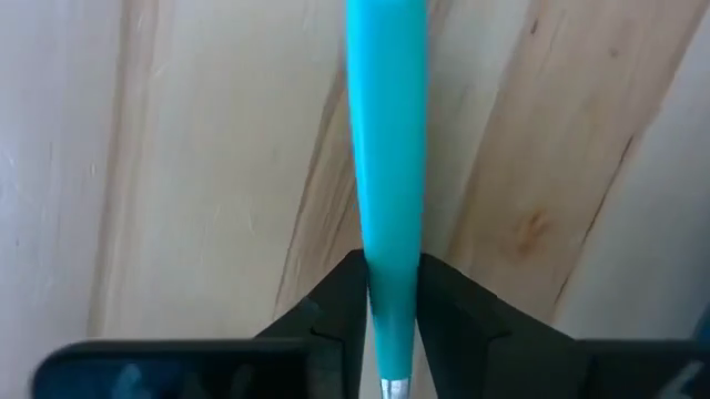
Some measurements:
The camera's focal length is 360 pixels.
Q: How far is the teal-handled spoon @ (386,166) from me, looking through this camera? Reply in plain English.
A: In this image, the depth of the teal-handled spoon @ (386,166) is roughly 8.0 cm.
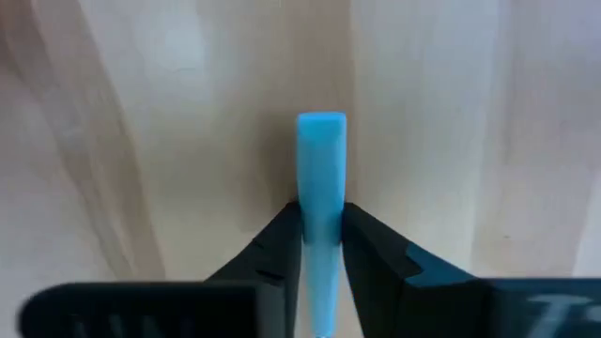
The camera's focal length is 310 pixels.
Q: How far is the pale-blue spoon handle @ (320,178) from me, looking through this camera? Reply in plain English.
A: In this image, the depth of the pale-blue spoon handle @ (320,178) is roughly 9.3 cm.
